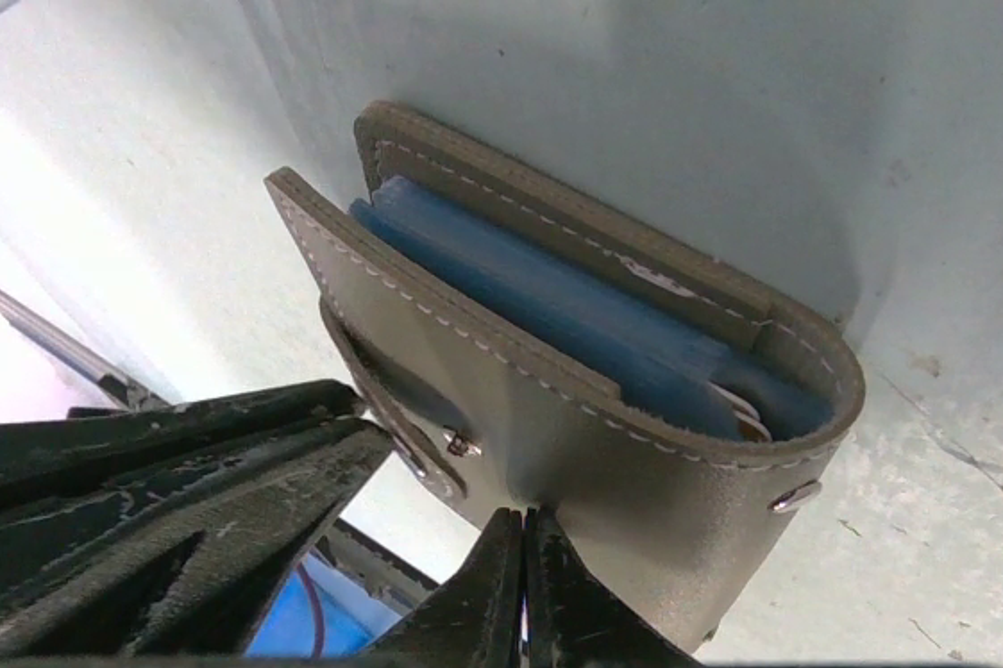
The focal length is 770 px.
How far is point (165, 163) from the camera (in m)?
0.162
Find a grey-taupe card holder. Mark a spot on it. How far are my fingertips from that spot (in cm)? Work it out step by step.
Where the fingertips would meet: pixel (525, 520), depth ≈ 14.9 cm
Grey-taupe card holder: pixel (519, 436), depth ≈ 10.6 cm
Forward = object depth - fingertip depth = 10.6 - 14.9 = -4.3 cm
Right of the fingertips ≈ -0.1 cm
Down from the fingertips ≈ -1.6 cm
Straight-line distance = sqrt(forward^2 + right^2 + down^2) = sqrt((-4.3)^2 + (-0.1)^2 + (-1.6)^2) = 4.6 cm
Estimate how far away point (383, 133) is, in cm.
9.8
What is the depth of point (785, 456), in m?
0.077
